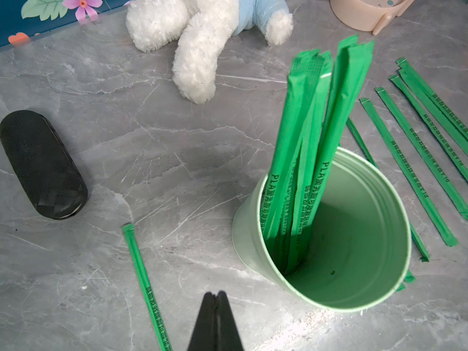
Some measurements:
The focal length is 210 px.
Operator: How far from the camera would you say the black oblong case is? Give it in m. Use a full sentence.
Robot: Judging by eye, the black oblong case is 0.261 m from the camera.
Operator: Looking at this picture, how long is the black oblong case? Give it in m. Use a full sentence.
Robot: The longest visible dimension of the black oblong case is 0.166 m.
